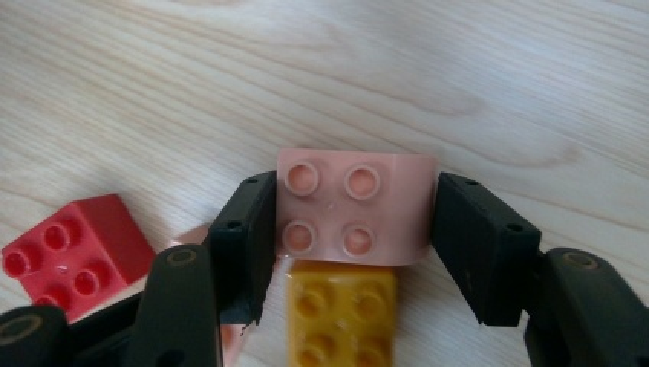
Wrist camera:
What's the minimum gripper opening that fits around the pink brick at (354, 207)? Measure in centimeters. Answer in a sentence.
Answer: The span of the pink brick at (354, 207) from edge to edge is 2.9 cm.
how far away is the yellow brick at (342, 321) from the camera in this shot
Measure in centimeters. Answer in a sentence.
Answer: Measured from the camera, the yellow brick at (342, 321) is 8.4 cm away.
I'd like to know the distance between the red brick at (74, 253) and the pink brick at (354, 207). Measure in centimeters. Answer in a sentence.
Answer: The straight-line distance between the red brick at (74, 253) and the pink brick at (354, 207) is 8.9 cm.
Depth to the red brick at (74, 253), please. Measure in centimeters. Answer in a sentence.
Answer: The depth of the red brick at (74, 253) is 10.3 cm.
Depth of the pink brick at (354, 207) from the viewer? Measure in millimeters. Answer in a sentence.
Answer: The estimated depth of the pink brick at (354, 207) from the camera is 87 mm.
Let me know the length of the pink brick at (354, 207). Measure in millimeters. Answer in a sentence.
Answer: The length of the pink brick at (354, 207) is about 41 mm.
